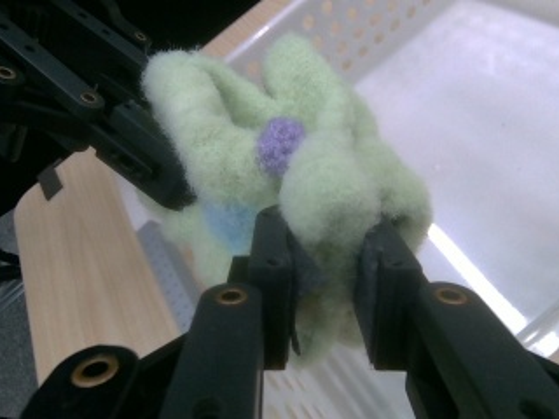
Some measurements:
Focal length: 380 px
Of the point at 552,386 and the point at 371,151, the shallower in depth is the point at 552,386.
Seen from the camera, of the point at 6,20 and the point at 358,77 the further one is the point at 358,77.
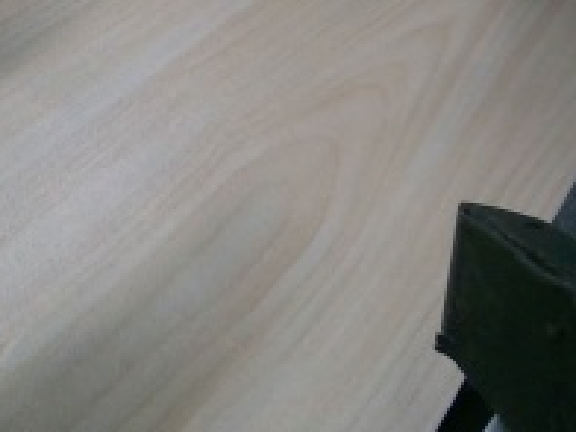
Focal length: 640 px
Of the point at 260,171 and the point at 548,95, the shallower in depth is the point at 260,171.
